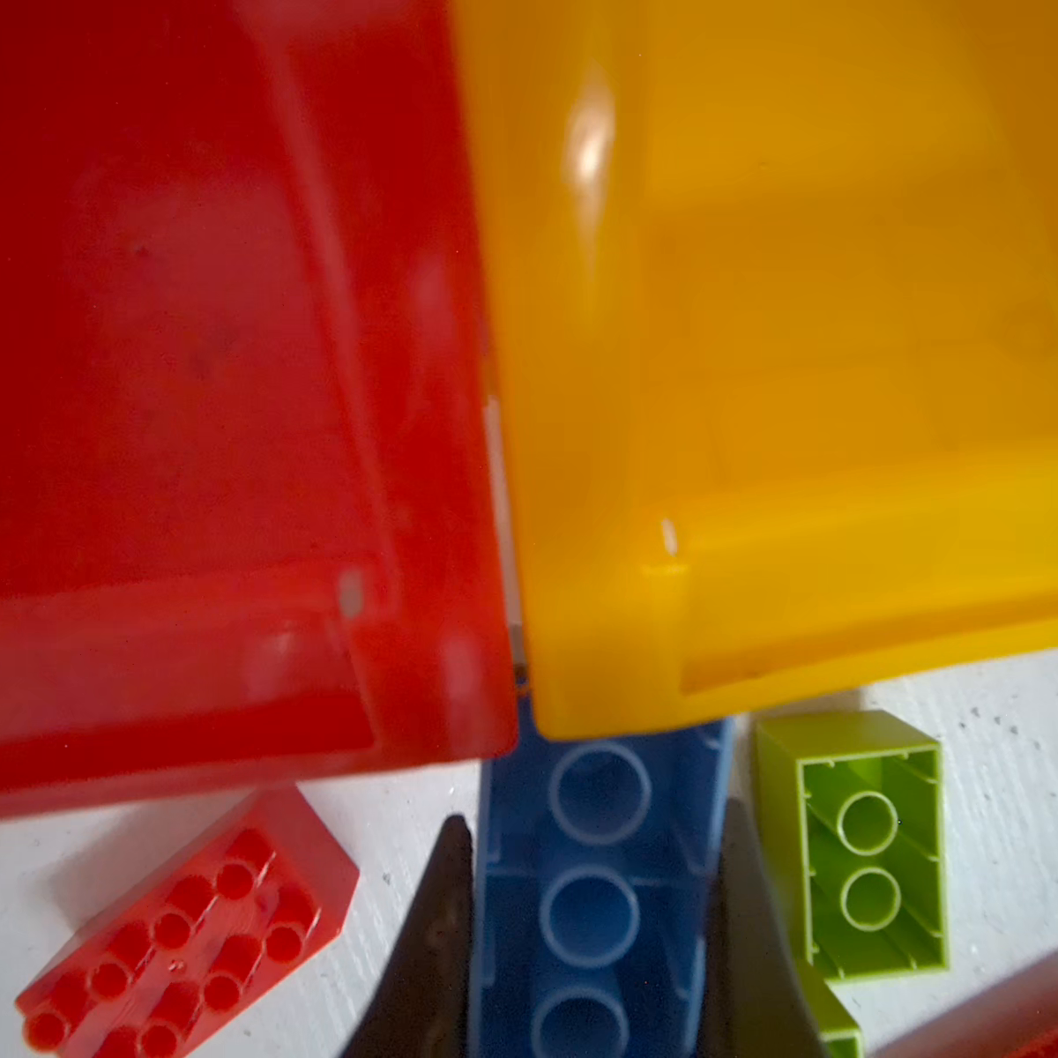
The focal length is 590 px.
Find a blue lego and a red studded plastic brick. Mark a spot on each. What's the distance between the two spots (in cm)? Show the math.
Blue lego: pixel (599, 817), depth ≈ 7.5 cm
Red studded plastic brick: pixel (240, 909), depth ≈ 12.6 cm
Gap in the image plane ≈ 8.0 cm
Depth gap = 12.6 - 7.5 = 5.1 cm
Distance = √(gap in the image plane² + depth gap²) = √(8.0² + 5.1²) = 9.5 cm
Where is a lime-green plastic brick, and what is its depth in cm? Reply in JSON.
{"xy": [845, 769], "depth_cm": 13.2}
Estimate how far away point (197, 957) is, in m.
0.125
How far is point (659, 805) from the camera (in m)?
0.077
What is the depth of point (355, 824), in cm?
14.5
